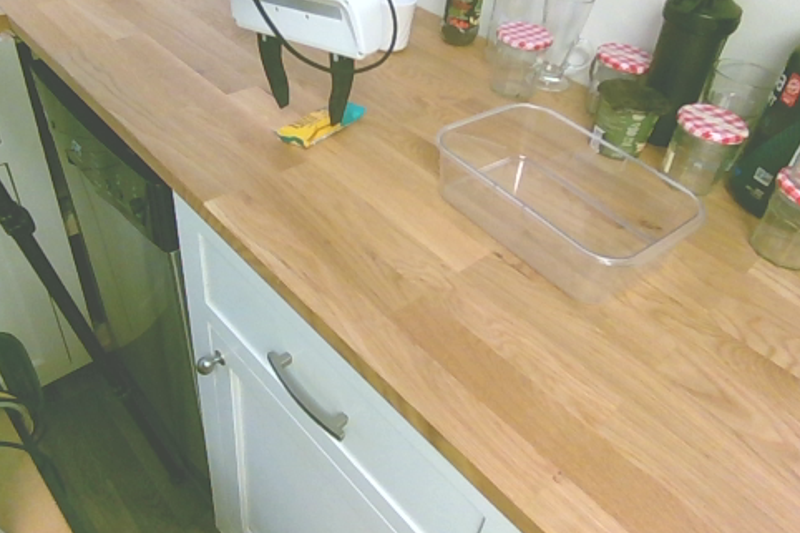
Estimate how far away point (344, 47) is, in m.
0.699
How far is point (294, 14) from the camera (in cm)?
71.9
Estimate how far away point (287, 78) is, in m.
0.810
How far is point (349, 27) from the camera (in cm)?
68.2
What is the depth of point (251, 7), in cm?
75.3
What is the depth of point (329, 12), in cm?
69.2
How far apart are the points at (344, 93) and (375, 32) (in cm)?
9.4
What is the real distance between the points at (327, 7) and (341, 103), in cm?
11.7
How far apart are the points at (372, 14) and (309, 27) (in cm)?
7.9
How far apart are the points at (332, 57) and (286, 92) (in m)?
0.114
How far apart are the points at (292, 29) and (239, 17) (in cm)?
8.5
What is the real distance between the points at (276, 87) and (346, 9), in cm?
17.5
